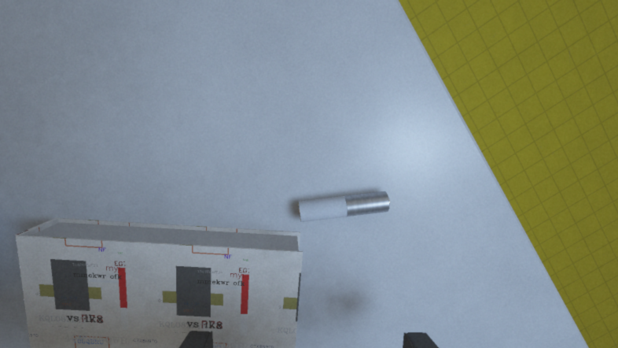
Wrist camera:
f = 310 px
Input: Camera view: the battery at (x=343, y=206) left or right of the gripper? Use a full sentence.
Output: The side of the gripper that the battery at (x=343, y=206) is on is the right.
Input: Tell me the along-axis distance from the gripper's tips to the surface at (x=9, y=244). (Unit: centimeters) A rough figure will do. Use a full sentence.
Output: The forward distance from the fingertips along the gripper's axis to the surface at (x=9, y=244) is 4 cm.
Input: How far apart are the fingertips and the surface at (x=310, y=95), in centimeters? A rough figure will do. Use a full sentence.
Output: The separation between the fingertips and the surface at (x=310, y=95) measures 11 cm.
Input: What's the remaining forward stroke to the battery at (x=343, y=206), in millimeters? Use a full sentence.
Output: For the fingertips to be even with the battery at (x=343, y=206), the arm must advance 25 mm.
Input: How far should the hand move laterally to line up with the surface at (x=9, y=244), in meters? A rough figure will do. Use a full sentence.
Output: Seen from the wrist camera, the surface at (x=9, y=244) is offset from the fingertips by 0.16 m to the left.
